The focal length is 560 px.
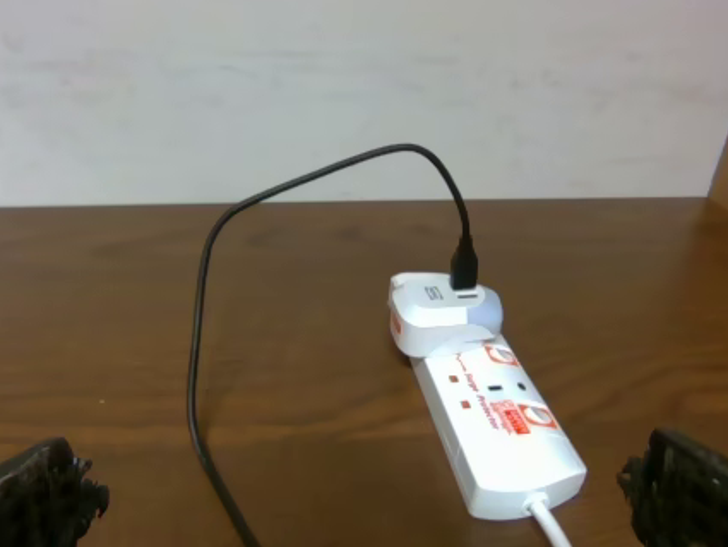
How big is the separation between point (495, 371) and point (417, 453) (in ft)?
0.236

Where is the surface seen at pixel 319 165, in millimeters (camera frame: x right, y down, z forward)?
(-50, -119, 616)

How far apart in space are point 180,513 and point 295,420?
0.280 ft

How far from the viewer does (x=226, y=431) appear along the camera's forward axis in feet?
1.071

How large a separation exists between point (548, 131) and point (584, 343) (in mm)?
311

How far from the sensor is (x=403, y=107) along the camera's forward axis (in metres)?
0.601

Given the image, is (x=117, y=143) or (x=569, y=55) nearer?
(x=117, y=143)

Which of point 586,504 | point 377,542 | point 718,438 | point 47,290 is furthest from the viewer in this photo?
point 47,290

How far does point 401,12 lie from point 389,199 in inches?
7.73

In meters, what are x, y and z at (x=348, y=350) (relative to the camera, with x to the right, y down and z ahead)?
(-0.012, 0.056, 0.401)

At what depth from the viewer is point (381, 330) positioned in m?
0.424

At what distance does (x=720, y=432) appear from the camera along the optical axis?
35.0 centimetres

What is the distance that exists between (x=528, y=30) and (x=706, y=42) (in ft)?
0.692

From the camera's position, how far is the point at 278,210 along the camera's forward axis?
0.607m

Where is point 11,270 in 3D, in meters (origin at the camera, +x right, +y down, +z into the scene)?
(-0.306, -0.003, 0.470)

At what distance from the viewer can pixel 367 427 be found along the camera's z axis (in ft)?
1.102

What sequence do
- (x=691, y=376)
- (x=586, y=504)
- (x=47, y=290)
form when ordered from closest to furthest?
1. (x=586, y=504)
2. (x=691, y=376)
3. (x=47, y=290)

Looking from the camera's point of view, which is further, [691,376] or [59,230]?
[59,230]

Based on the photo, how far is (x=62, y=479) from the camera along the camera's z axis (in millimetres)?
83

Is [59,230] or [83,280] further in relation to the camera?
[59,230]

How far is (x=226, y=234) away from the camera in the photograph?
551 millimetres

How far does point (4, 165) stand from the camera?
0.556 meters

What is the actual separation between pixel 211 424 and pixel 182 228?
0.914ft
